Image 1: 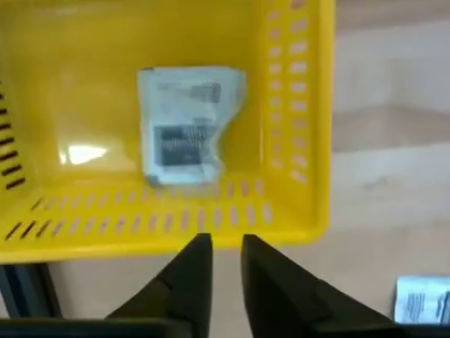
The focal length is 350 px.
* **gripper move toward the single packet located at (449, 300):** Right by 14.0 centimetres, down by 7.3 centimetres, forward by 7.5 centimetres.
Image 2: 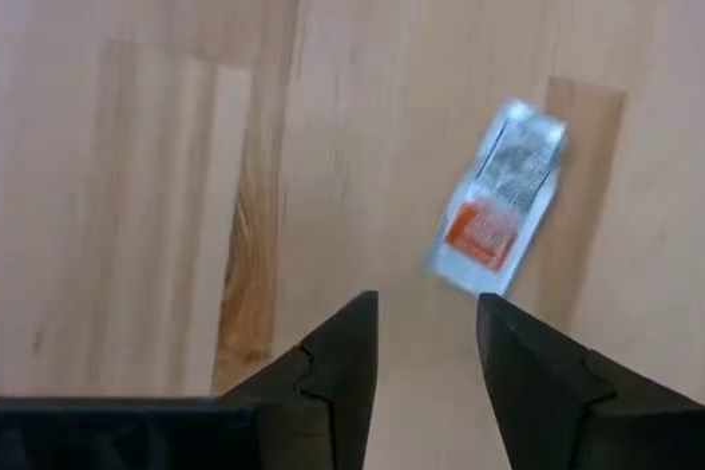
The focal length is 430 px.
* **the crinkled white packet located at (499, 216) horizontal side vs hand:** Right.
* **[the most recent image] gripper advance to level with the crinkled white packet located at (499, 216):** 3.9 centimetres.
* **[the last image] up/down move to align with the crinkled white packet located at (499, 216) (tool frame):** Up by 1.6 centimetres.
